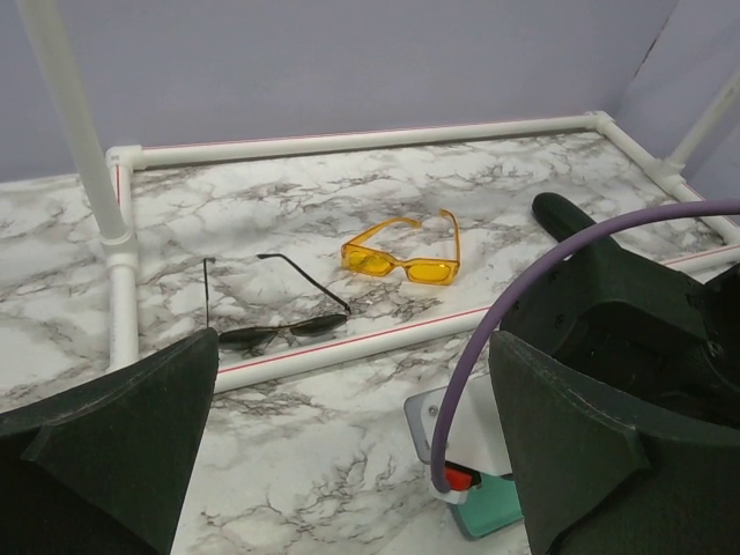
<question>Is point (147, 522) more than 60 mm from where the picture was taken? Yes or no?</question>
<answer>yes</answer>
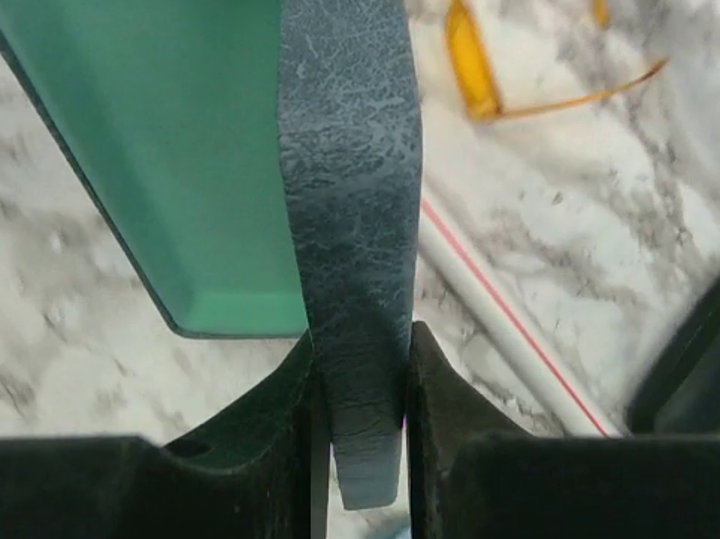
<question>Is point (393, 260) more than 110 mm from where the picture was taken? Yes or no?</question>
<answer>no</answer>
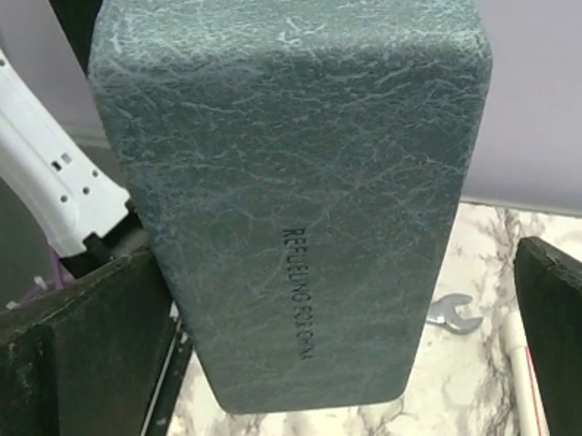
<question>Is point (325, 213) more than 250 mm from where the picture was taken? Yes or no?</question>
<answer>no</answer>
